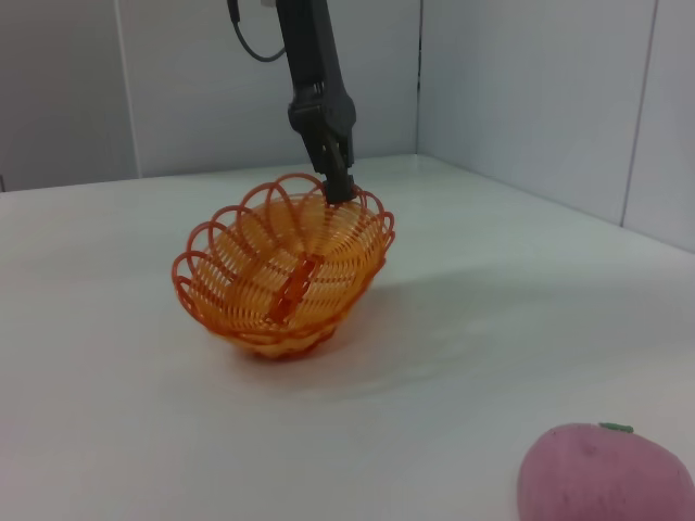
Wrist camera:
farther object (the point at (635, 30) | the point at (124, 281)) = the point at (635, 30)
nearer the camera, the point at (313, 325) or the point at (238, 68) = the point at (313, 325)
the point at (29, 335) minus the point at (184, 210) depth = -27.2cm
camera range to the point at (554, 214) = 68.3cm
